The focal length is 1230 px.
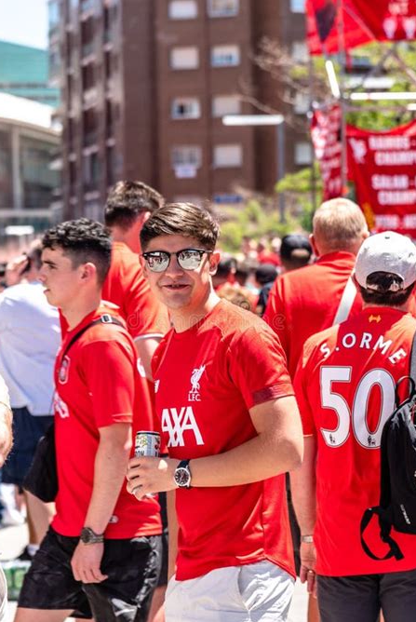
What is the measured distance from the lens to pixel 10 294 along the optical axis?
783 centimetres

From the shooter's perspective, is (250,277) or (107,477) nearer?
(107,477)

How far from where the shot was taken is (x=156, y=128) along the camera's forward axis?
70594 mm

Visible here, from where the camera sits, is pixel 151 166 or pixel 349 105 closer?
pixel 349 105

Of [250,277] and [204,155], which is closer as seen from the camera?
[250,277]

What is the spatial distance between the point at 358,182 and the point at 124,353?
7.92 metres

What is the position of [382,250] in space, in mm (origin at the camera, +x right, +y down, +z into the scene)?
(593, -204, 4168)

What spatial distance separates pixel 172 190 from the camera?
6933cm

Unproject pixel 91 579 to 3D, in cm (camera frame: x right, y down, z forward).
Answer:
(-42, 97, 444)

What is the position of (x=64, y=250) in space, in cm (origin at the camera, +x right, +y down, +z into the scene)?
(-56, -24, 481)

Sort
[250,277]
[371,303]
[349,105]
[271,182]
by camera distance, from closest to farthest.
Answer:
1. [371,303]
2. [349,105]
3. [250,277]
4. [271,182]

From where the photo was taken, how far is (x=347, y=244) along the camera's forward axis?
5.58m

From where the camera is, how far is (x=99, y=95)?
75293mm

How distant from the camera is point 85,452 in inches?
180

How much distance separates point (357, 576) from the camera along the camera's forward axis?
3.98m

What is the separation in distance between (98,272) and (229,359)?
1.46 metres

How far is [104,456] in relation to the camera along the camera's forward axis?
4397 mm

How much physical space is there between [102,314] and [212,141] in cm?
6527

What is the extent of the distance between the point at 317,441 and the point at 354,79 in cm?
5419

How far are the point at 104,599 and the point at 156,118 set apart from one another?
6725 centimetres

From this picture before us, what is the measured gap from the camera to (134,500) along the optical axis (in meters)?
4.57

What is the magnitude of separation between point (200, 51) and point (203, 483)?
67.5m

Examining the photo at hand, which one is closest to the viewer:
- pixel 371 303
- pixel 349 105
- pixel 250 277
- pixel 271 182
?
pixel 371 303
